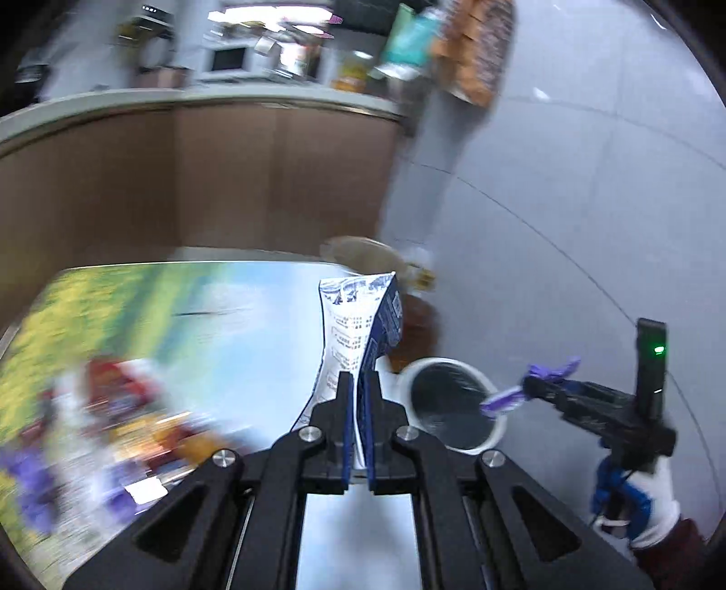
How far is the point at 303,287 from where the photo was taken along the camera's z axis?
15.88 inches

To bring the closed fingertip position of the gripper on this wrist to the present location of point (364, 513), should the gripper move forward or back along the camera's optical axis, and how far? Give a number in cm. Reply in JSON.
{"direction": "forward", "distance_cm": 5.3}

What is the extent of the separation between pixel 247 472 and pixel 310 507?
16.7cm

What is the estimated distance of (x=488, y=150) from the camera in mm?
632

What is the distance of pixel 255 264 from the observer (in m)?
0.426

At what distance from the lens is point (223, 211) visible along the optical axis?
1020mm

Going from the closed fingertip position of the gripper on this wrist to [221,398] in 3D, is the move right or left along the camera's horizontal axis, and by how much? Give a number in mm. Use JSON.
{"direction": "left", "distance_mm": 136}

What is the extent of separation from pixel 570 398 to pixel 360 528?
0.680 ft

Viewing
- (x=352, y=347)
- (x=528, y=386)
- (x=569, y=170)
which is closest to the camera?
(x=352, y=347)

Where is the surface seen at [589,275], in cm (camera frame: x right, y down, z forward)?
(39.5, -5.2, 35.7)

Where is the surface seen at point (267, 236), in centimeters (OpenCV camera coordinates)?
(-39.2, -29.6, 112.8)

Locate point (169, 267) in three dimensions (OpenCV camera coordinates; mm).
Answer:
(-312, -62, 377)

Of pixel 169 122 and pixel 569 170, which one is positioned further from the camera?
pixel 169 122

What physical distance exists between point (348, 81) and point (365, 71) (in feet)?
0.358

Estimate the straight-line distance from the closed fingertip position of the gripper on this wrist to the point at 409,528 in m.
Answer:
0.166

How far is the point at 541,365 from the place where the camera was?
458 millimetres

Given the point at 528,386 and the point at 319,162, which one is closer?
the point at 528,386

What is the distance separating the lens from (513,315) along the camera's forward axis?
21.91 inches

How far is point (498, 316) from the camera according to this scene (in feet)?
1.996

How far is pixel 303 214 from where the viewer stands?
1090 mm

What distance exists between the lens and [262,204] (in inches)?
40.65

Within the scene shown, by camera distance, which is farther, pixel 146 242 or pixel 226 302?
pixel 146 242

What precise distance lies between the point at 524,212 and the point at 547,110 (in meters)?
0.258

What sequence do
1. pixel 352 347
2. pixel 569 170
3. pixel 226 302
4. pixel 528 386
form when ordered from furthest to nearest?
1. pixel 569 170
2. pixel 226 302
3. pixel 528 386
4. pixel 352 347

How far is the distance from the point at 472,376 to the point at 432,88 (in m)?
0.863

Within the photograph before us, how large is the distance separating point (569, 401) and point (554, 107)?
23.39 inches

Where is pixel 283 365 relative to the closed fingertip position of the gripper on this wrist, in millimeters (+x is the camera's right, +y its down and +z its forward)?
(-82, 30, 160)
